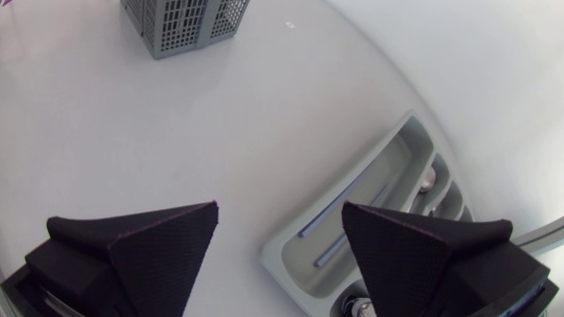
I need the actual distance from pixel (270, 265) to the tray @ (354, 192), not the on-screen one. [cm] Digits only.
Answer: 16.3
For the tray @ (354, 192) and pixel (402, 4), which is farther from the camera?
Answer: pixel (402, 4)
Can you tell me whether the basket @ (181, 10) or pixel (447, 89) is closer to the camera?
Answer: basket @ (181, 10)
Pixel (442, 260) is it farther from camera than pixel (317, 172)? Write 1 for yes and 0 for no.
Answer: 0
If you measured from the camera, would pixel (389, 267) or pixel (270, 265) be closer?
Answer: pixel (389, 267)
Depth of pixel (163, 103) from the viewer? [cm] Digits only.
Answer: 23.2
